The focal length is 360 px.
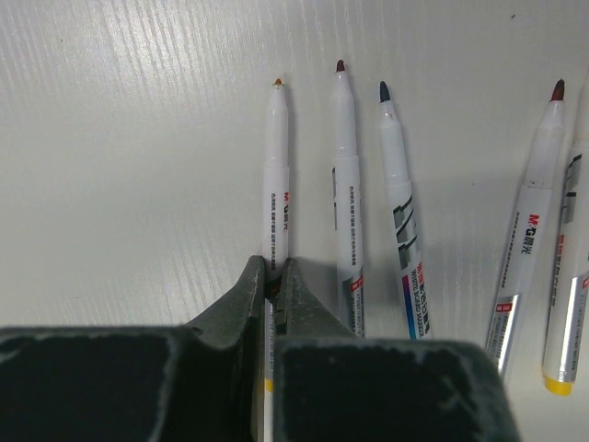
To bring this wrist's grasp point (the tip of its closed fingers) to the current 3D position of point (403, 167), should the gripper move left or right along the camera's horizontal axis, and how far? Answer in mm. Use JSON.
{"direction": "right", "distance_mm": 39}

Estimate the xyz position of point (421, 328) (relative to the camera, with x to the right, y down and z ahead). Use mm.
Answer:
(51, 42, 143)

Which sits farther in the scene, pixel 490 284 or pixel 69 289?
pixel 69 289

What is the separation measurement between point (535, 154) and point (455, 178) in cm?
2.7

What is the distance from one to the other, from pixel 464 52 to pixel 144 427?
139 mm

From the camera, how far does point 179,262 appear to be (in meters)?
0.154

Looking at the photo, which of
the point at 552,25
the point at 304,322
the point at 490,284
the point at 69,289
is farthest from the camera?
the point at 69,289

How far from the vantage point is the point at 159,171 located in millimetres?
144

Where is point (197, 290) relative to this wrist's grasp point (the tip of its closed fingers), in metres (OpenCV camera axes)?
(-0.043, 0.010, 0.007)

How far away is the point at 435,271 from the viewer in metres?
0.144

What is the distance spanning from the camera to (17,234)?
159mm

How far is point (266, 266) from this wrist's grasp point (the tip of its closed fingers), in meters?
0.022

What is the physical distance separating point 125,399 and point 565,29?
0.514ft

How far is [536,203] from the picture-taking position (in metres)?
0.127

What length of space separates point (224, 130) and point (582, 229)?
0.136 meters

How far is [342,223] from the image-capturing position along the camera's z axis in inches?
5.37

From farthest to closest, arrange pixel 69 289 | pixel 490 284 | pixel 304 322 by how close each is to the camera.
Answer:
pixel 69 289
pixel 490 284
pixel 304 322

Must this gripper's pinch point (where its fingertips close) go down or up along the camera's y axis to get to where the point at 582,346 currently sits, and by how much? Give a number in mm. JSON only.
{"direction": "down", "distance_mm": 32}

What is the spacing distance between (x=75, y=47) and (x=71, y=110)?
23 mm

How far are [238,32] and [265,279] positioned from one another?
87mm

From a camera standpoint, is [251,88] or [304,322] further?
[251,88]

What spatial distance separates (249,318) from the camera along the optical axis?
87 millimetres

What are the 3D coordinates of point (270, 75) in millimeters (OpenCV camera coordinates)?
(-8, -54, 130)

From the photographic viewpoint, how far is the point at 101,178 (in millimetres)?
148

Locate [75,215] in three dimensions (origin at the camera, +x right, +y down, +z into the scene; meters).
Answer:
(-0.093, -0.003, 0.153)

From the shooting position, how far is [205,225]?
14.8 centimetres

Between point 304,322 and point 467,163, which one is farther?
point 467,163
